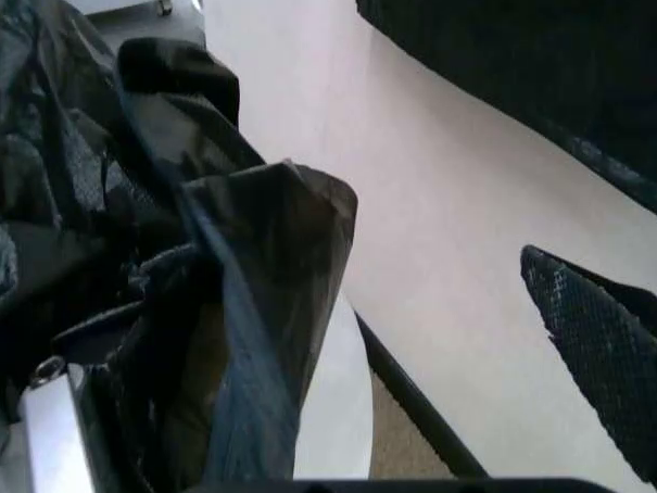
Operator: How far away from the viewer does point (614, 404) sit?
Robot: Looks like 8.2 cm.
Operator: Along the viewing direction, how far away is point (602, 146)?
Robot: About 22.7 cm from the camera.
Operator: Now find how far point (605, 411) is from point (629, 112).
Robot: 19.3 cm
